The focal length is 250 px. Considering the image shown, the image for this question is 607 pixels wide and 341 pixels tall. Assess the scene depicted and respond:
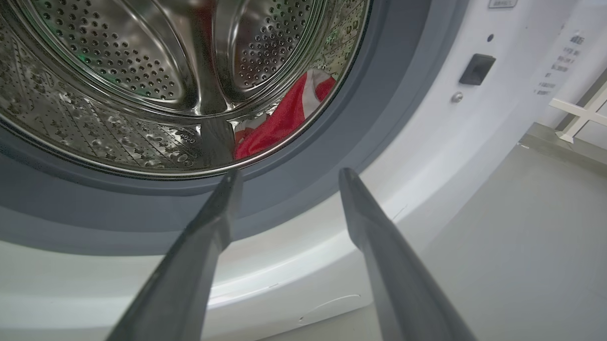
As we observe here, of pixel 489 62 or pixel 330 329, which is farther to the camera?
pixel 330 329

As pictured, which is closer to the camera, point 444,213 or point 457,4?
point 457,4

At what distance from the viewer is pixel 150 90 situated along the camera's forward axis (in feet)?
1.546

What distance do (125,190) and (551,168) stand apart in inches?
65.73

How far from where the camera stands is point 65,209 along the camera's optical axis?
0.165m

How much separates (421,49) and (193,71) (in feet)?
1.505

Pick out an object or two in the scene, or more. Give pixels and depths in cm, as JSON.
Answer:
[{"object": "steel drum", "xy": [127, 78], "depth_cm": 44.8}]

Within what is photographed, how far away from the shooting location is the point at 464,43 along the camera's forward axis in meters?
0.162

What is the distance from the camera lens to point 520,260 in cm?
69.0

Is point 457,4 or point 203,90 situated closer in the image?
point 457,4

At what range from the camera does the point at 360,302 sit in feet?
1.463

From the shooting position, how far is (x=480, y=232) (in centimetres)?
74.4

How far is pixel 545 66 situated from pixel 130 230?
0.335 meters

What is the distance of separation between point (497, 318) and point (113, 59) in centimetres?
95.6

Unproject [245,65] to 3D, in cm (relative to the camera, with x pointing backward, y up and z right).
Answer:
(-51.3, 22.6, -12.4)

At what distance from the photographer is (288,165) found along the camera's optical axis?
243mm

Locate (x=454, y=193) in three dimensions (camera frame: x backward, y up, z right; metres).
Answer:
(-0.260, -0.024, 0.158)

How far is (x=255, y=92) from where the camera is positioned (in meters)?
0.552
